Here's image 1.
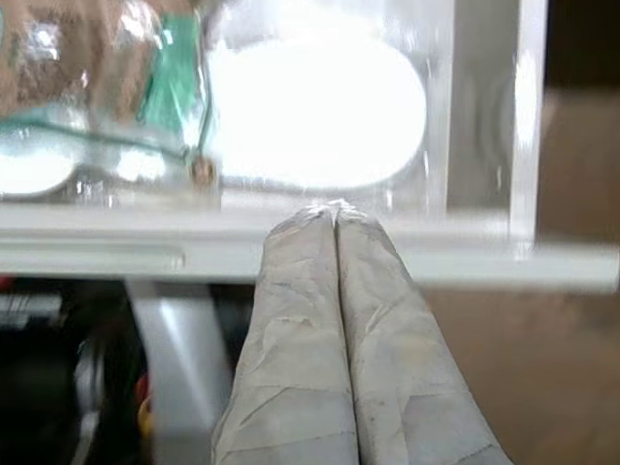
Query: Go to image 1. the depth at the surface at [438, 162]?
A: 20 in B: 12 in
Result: A
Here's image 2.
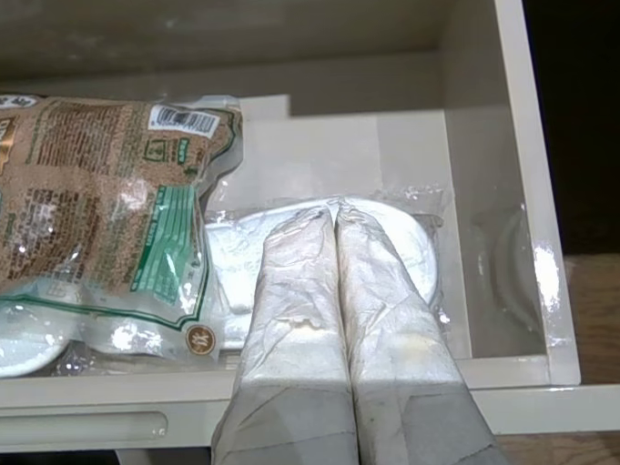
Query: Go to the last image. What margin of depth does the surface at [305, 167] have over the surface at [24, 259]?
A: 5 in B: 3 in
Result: B
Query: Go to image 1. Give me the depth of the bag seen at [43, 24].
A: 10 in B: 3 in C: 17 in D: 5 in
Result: C
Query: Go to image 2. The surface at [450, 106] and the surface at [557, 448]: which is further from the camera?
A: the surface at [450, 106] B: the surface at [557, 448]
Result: B
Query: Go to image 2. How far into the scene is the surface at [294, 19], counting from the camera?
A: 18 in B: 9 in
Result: A
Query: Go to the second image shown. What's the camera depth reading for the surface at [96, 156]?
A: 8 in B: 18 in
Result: B
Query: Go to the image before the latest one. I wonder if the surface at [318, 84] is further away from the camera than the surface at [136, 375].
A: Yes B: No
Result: B
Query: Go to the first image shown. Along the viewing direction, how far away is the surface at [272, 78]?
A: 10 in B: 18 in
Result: B
